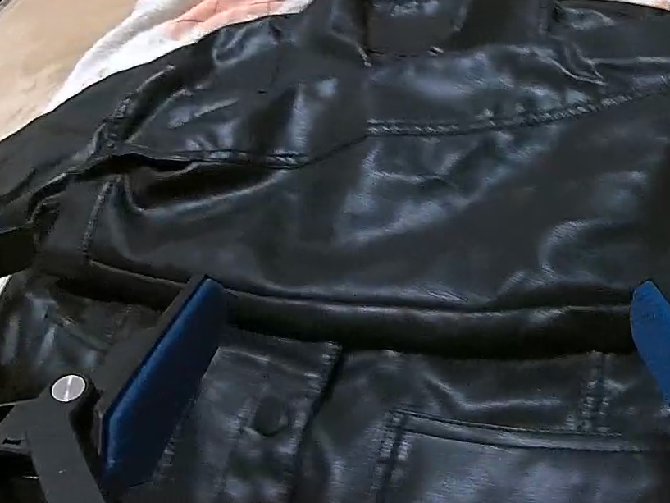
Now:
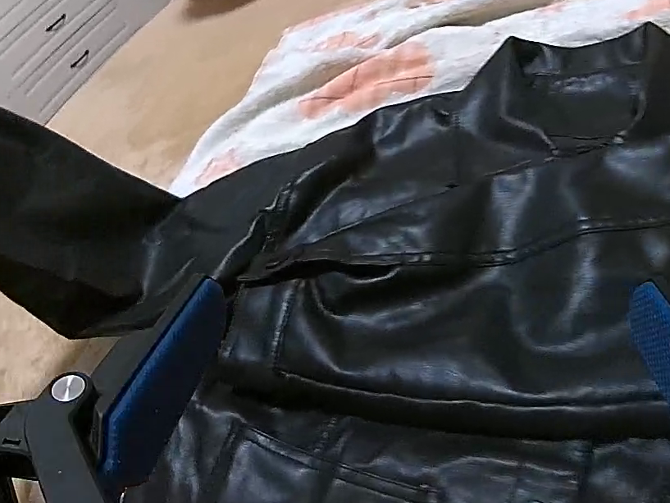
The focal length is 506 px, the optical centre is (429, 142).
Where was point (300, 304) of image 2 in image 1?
[113, 197]
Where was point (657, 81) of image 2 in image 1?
[482, 0]
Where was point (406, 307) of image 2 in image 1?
[201, 202]
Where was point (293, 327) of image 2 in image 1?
[103, 218]
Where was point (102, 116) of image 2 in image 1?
[6, 47]
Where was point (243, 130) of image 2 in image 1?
[117, 51]
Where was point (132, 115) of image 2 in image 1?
[32, 44]
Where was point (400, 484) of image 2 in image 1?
hidden
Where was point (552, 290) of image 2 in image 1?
[331, 191]
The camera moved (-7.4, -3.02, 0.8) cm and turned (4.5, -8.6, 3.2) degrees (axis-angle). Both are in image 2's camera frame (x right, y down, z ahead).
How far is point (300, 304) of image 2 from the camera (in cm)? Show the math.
Match in image 1: (113, 197)
Lens distortion: too large to triangulate
Depth: about 27.8 cm
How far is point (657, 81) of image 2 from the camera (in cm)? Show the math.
Match in image 1: (482, 0)
Lens distortion: too large to triangulate
Depth: about 31.5 cm
